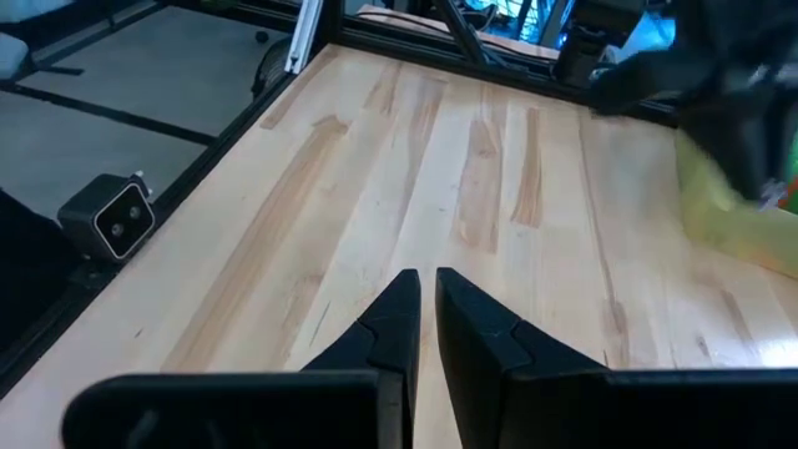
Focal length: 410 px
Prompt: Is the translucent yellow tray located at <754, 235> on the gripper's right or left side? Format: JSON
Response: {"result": "right"}

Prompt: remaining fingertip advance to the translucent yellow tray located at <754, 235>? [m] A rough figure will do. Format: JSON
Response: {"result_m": 0.25}

